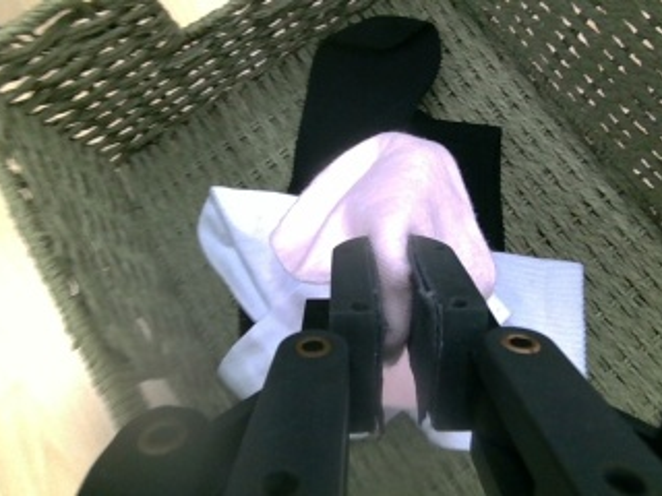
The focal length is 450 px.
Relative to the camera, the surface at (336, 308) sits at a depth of 8 centimetres.
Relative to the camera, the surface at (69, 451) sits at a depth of 27 centimetres.
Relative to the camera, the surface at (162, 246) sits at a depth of 28 centimetres.
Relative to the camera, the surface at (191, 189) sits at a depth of 28 centimetres.
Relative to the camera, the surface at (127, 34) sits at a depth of 21 centimetres.
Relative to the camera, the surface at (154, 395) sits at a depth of 17 centimetres.
